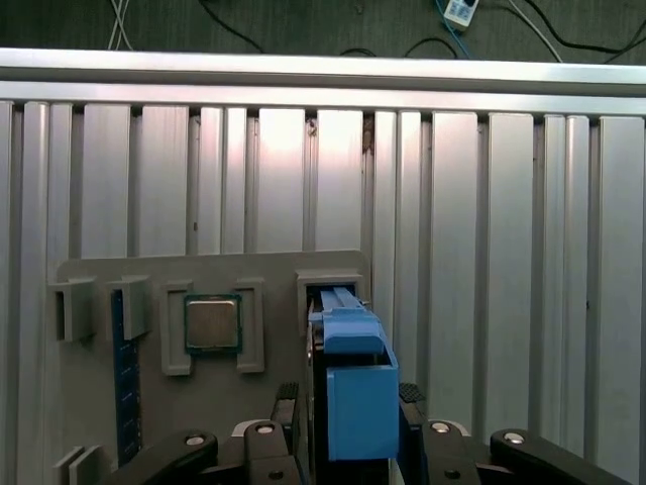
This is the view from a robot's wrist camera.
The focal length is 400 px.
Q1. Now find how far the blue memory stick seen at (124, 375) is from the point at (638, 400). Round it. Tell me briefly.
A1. Somewhere around 35 centimeters.

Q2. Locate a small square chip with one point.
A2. (213, 323)

